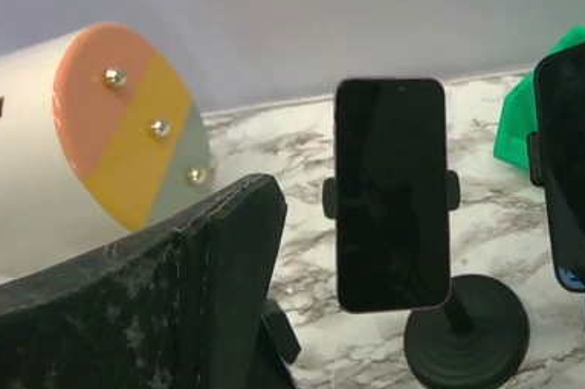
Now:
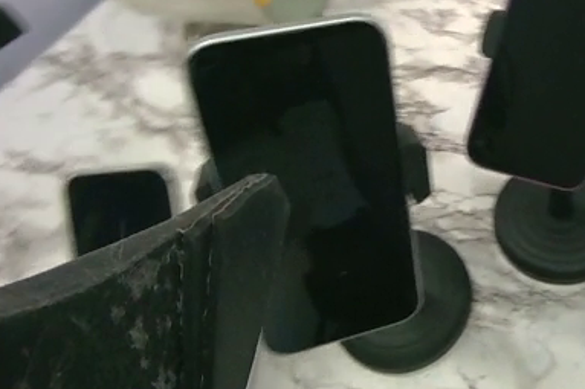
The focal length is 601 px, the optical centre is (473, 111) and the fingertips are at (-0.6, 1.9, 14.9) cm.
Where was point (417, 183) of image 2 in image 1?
[285, 347]
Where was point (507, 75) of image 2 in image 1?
[354, 227]
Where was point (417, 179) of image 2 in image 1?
[285, 343]
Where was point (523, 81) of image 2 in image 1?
[369, 228]
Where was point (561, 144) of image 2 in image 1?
[420, 270]
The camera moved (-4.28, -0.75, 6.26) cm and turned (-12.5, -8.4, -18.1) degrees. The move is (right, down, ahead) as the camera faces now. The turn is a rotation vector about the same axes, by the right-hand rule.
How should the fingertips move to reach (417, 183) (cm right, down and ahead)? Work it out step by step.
Match in image 1: (285, 347)
Lens distortion: small
Corrected for the turn = (285, 347) rotated by (12.5, 8.4, 18.1) degrees = (345, 152)
Disparity in x = 345 − 417 = -72 px
Pixels from centre = 345 − 473 = -128 px
Depth = (focal length × move right − pixels from centre × move ahead) / disparity = (601 × (-4.28) − (-128) × 6.26) / (-72) = (-2572.28 − (-801.28)) / (-72) = -1771 / (-72) = 24.6 cm
Right of the camera = (x − centre x) × depth / focal length = (417 − 473) × 24.6 / 601 = -2.3 cm
Down from the camera = (y − centre y) × depth / focal length = (183 − 111) × 24.6 / 601 = 2.9 cm
Offset = (right, down, depth) − fingertips = (-2.3, 2.9, 24.6) − (-0.6, 1.9, 14.9) = (-1.7, 1.0, 9.7) cm
Would closing now pinch that exact spot? no
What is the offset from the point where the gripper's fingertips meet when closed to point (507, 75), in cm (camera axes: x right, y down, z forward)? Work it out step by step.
Match in image 1: (354, 227)
Lens distortion: small
Corrected for the turn = (354, 227) rotated by (12.5, 8.4, 18.1) degrees = (435, 68)
Disparity in x = 435 − 507 = -72 px
Pixels from centre = 435 − 473 = -38 px
Depth = (focal length × move right − pixels from centre × move ahead) / disparity = (601 × (-4.28) − (-38) × 6.26) / (-72) = (-2572.28 − (-237.88)) / (-72) = -2334.4 / (-72) = 32.4 cm
Right of the camera = (x − centre x) × depth / focal length = (507 − 473) × 32.4 / 601 = 1.8 cm
Down from the camera = (y − centre y) × depth / focal length = (75 − 111) × 32.4 / 601 = -1.9 cm
Offset = (right, down, depth) − fingertips = (1.8, -1.9, 32.4) − (-0.6, 1.9, 14.9) = (2.4, -3.8, 17.5) cm
Would closing now pinch that exact spot? no
